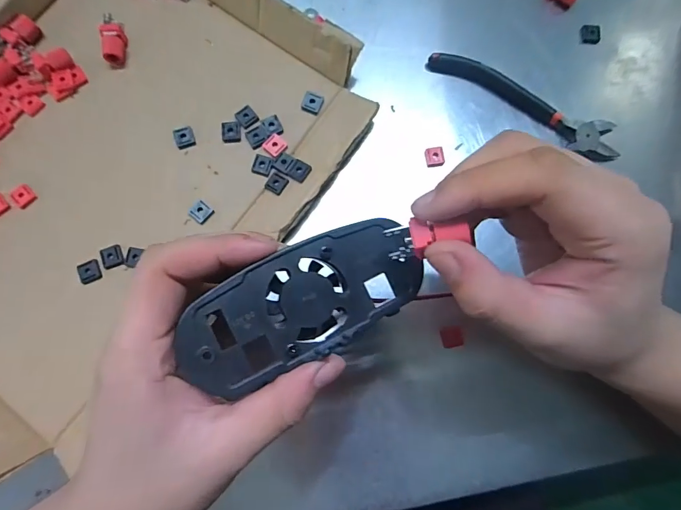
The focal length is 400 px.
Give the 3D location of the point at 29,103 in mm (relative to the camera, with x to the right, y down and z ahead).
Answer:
(-223, -109, 283)

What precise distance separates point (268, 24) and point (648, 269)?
0.28 m

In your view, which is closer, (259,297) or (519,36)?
(259,297)

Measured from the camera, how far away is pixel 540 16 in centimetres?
31.9

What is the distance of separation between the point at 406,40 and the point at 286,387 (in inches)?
10.91

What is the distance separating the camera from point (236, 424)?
160 millimetres

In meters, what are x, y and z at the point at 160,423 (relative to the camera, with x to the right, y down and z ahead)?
(-0.070, 0.065, 0.154)

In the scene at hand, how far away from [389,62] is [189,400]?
273mm

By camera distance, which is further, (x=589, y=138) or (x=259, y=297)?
(x=589, y=138)

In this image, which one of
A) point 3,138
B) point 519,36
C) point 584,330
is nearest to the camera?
point 584,330

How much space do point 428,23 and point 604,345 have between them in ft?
0.89

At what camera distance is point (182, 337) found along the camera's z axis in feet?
0.52

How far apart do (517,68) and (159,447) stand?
0.34m

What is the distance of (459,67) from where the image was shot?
0.973ft

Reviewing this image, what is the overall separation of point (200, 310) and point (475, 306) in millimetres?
109

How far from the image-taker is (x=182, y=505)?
15.7 cm

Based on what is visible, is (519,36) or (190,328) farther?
(519,36)

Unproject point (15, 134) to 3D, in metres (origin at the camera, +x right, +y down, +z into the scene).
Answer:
(-0.234, -0.086, 0.285)

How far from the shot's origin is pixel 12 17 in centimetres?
28.4

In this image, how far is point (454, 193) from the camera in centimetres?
14.4

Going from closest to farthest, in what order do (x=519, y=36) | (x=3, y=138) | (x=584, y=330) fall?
(x=584, y=330) → (x=3, y=138) → (x=519, y=36)

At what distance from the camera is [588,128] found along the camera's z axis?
289 millimetres

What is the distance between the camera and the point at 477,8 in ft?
1.04
